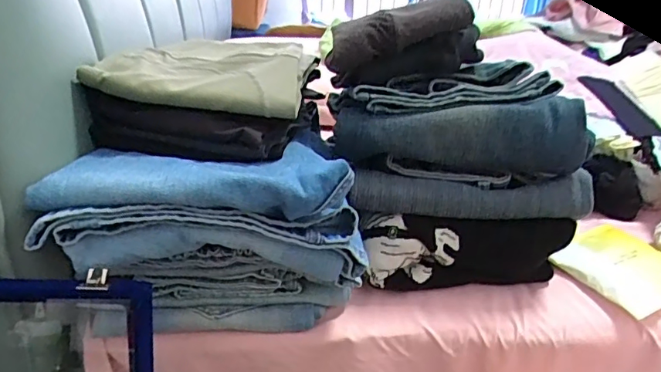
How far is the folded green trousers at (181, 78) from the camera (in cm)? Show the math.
Edges: (75, 73), (304, 80)
Physical span ≈ 25.3 cm
Span in the image = √((304 - 75)² + (80 - 73)²) = 229 px
Focal length ≈ 520 px
Distance = focal length × physical span / span in the image = 520 × 25.3 / 229 = 57.4 cm
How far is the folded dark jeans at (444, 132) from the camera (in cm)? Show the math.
Edges: (334, 149), (586, 111)
Physical span ≈ 27.2 cm
Span in the image = √((586 - 334)² + (149 - 111)²) = 255 px
Distance = focal length × physical span / span in the image = 520 × 27.2 / 255 = 55.5 cm
